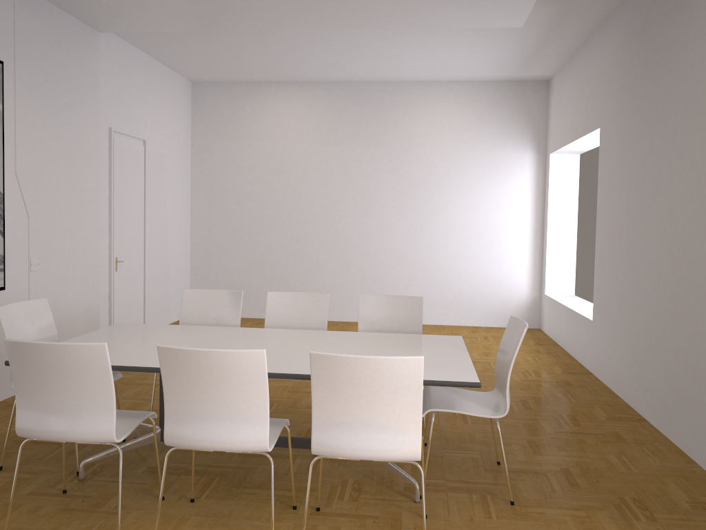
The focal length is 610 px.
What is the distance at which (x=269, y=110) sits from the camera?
354 inches

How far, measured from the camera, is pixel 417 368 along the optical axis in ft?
8.21

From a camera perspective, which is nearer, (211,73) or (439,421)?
(439,421)

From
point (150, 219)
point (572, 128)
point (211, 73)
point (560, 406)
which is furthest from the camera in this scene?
point (211, 73)

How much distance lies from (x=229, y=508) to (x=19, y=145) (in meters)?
3.54

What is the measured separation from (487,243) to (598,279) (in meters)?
2.83

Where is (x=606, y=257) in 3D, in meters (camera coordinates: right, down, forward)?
(2.39, 0.05, 5.78)

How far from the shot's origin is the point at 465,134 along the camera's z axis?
8722 mm

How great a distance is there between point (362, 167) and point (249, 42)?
2590mm

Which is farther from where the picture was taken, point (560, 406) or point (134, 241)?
point (134, 241)

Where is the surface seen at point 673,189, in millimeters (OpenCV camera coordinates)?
(2251, -441, 4297)

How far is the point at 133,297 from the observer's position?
7.36m

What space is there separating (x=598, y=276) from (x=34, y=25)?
559 cm

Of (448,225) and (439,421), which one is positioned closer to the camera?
(439,421)

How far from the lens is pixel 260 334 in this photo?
3997mm

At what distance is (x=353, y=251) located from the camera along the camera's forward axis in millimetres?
8969

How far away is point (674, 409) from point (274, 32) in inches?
206

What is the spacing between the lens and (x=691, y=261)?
399 cm

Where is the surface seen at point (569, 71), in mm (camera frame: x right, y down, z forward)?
(2617, -2179, 7377)

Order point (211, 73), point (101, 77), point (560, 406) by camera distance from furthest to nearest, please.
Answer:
point (211, 73), point (101, 77), point (560, 406)

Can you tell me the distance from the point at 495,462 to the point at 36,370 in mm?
2641

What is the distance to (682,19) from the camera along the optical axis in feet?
13.8

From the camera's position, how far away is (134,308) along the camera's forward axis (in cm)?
740
